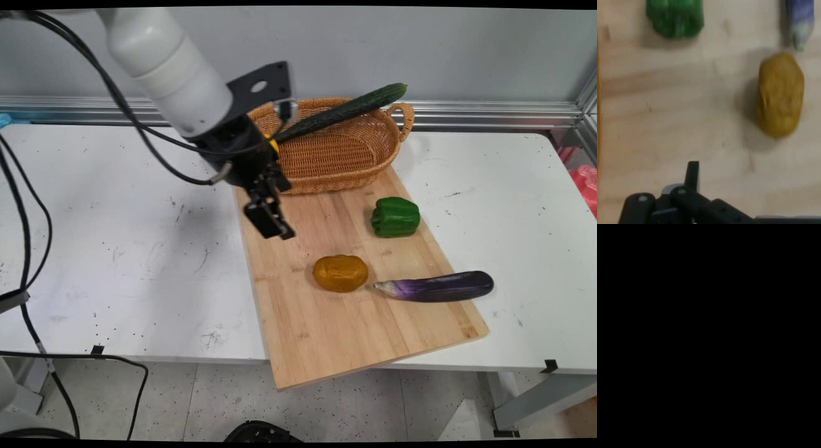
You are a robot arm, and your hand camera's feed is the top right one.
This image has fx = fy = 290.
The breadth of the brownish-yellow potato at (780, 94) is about 47 millimeters.
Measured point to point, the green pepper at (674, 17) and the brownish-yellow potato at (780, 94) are 150 millimeters apart.
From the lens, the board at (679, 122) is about 356 millimeters away.
